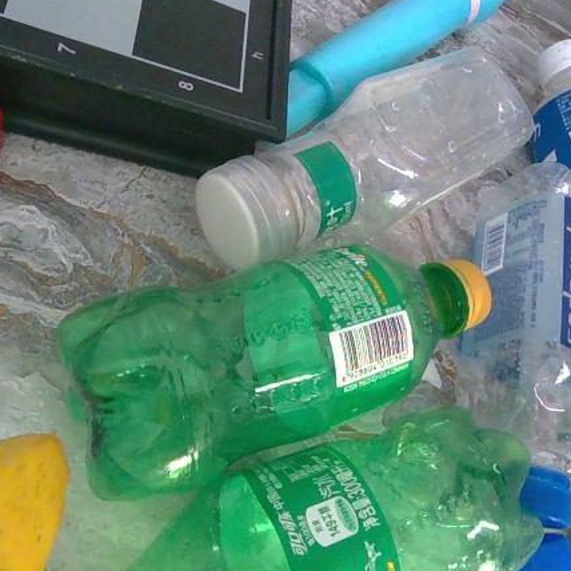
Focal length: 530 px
Operator: Suppose the picture is shown in a mirror. Does the teal wand then appear on the left?
Robot: yes
Operator: If y counts upward from the bottom of the image, does max(y of the yellow cap located at (471, 294), y of the teal wand) equal the y of the yellow cap located at (471, 294)?
Robot: no
